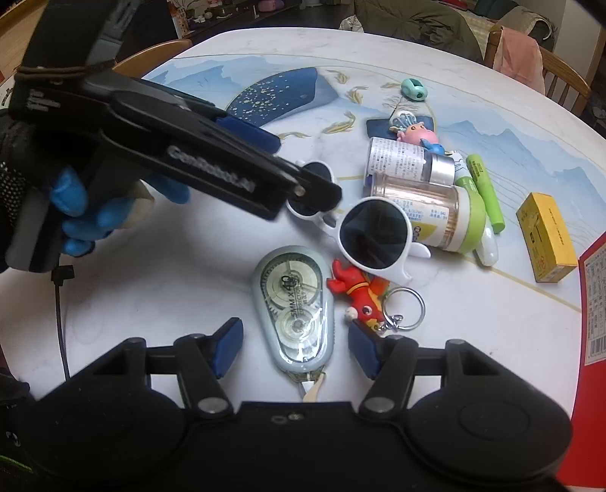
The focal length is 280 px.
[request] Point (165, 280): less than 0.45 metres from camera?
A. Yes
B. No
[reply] A
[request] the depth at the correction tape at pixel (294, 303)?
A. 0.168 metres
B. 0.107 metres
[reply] A
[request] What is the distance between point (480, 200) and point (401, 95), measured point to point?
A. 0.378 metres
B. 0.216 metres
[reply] B
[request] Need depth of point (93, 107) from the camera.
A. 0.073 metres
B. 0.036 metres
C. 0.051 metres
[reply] A
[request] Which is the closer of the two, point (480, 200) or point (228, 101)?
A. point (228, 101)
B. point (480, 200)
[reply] B
